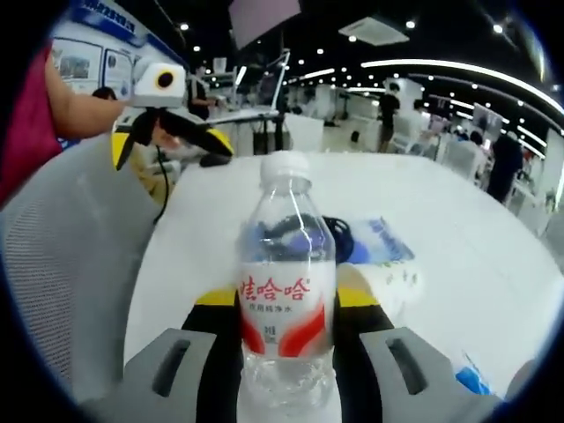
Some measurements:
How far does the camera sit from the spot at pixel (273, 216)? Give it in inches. 3.7 in
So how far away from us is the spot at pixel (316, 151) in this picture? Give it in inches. 82.9 in
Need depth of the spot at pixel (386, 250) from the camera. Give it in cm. 22.2 cm
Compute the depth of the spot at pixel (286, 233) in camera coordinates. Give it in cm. 8.8 cm
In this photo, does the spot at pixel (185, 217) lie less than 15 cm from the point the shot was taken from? no
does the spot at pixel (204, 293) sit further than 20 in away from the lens no
